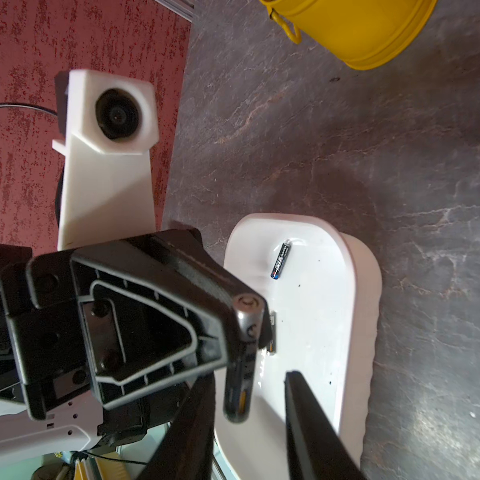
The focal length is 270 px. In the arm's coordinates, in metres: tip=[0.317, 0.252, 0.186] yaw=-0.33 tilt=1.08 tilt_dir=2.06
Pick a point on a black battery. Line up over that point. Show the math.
Black battery: at (237, 399)
Spot straight below the gripper: (247, 388)
Error right in the image ≈ 0.004 m
Error up in the image ≈ 0.000 m
Image right, in the arm's axes = (cos(yaw), sin(yaw)) = (cos(-0.33), sin(-0.33)) = (0.946, -0.324)
Image up, in the arm's axes = (-sin(yaw), cos(yaw)) = (0.324, 0.946)
Move = error right * image right + error up * image up = 0.004 * (0.946, -0.324) + 0.000 * (0.324, 0.946) = (0.004, -0.001) m
New position = tip + move = (0.317, 0.252) + (0.004, -0.001) = (0.321, 0.251) m
Distance to move = sqrt(0.004^2 + (-0.001)^2) = 0.004 m
Lined up already (within 0.02 m)? 0.004 < 0.02, so yes
